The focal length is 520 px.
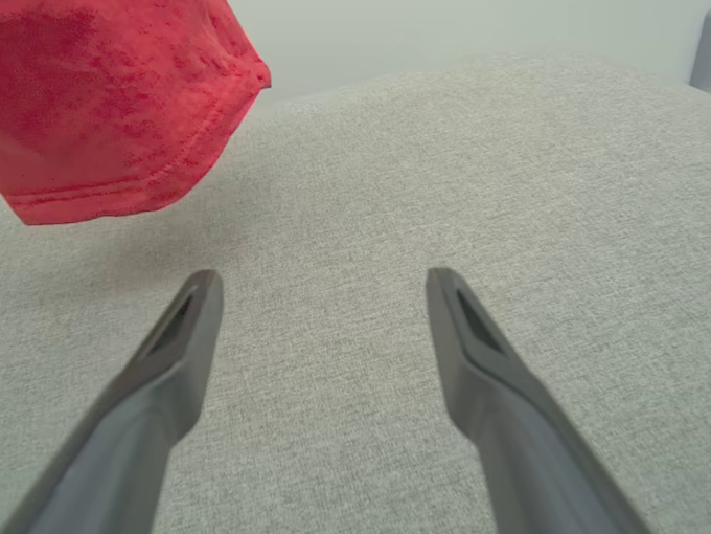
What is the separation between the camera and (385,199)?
11.90 inches

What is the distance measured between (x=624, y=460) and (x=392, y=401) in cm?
8.0

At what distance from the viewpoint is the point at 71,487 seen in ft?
0.20

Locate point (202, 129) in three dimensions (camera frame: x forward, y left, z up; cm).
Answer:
(23.0, 7.0, 6.3)

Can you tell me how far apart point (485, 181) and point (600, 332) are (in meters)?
0.12

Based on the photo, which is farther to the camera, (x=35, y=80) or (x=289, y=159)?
(x=289, y=159)

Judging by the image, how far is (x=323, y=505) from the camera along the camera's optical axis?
0.593 feet

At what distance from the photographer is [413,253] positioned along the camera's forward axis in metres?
0.27

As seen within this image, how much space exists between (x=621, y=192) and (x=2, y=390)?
324 mm

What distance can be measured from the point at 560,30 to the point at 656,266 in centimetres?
69.2

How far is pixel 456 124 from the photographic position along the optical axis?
370mm

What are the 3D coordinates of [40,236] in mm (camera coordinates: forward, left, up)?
(317, 205, 20)

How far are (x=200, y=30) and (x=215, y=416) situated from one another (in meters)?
0.17

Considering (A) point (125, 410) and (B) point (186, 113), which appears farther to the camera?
(B) point (186, 113)

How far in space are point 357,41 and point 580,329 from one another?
2.078 feet

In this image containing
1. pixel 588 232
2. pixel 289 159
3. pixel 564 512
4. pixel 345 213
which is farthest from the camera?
pixel 289 159

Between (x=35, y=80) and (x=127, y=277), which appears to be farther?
(x=127, y=277)

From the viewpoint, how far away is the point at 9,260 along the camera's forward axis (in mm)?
301

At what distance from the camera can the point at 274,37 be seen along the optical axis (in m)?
0.71

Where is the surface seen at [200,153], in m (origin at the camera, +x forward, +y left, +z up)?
(0.230, 0.071, 0.052)

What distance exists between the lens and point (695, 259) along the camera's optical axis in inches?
9.66

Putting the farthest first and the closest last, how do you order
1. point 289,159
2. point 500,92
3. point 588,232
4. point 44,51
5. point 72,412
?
point 500,92, point 289,159, point 588,232, point 72,412, point 44,51

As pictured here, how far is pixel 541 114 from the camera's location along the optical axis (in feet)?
1.21
